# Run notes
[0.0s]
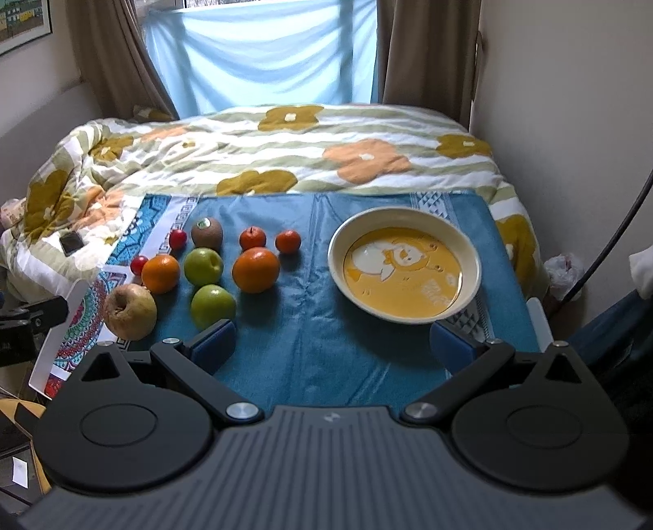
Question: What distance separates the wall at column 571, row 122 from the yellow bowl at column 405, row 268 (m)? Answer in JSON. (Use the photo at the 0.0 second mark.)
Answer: {"value_m": 0.838}

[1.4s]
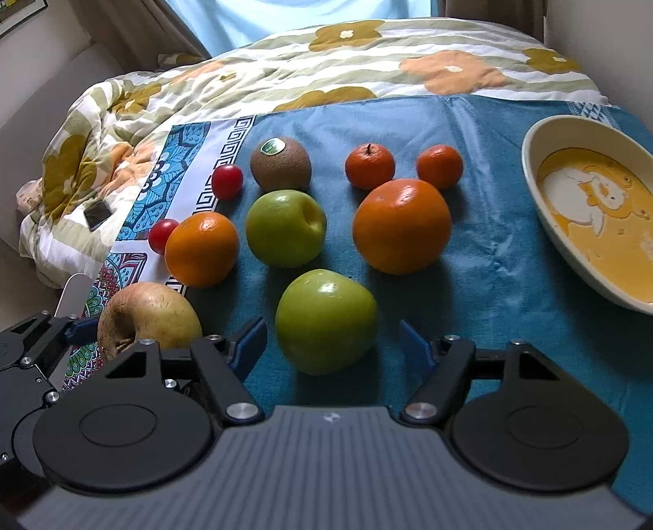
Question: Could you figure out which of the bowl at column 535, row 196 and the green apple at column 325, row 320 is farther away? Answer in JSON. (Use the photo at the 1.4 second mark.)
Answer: {"value": "bowl"}

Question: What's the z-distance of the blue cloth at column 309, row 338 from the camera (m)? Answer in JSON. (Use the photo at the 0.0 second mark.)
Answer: {"value_m": 0.337}

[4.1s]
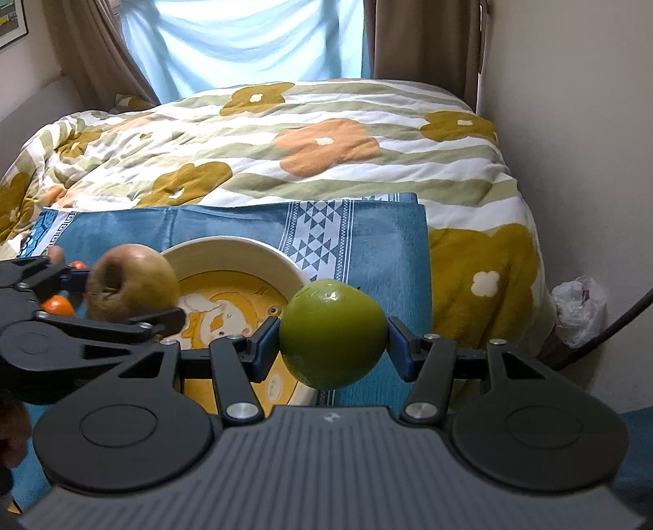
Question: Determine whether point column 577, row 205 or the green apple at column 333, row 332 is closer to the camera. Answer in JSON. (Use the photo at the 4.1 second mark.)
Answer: {"value": "green apple at column 333, row 332"}

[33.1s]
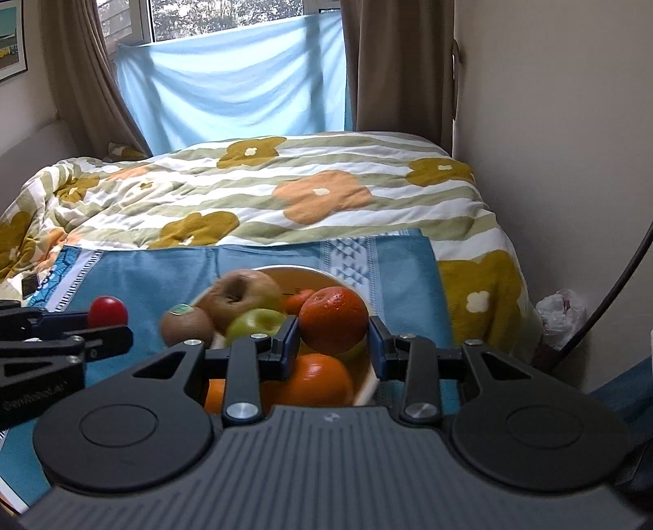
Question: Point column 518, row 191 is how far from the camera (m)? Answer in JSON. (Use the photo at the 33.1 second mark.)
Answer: {"value_m": 0.845}

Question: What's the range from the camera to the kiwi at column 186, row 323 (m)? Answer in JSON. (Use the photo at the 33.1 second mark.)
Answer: {"value_m": 0.233}

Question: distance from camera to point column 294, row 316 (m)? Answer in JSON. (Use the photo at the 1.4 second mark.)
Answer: {"value_m": 0.145}

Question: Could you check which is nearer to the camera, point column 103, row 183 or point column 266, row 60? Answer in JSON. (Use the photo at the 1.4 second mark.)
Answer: {"value": "point column 103, row 183"}

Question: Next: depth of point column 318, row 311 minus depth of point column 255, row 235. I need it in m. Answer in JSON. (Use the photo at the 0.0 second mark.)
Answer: {"value_m": -0.066}

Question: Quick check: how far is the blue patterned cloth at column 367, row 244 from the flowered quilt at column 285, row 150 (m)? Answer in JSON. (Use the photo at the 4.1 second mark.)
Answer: {"value_m": 0.569}

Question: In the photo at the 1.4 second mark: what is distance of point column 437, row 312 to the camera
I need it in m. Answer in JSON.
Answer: {"value_m": 0.175}

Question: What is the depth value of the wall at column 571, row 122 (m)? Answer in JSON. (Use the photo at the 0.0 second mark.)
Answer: {"value_m": 0.671}

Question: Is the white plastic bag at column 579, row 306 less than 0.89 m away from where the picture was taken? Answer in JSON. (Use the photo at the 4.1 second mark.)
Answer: {"value": true}

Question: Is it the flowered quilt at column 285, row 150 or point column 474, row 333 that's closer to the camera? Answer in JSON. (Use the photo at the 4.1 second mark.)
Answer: {"value": "point column 474, row 333"}

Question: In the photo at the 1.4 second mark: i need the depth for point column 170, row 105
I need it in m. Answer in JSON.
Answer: {"value_m": 0.876}

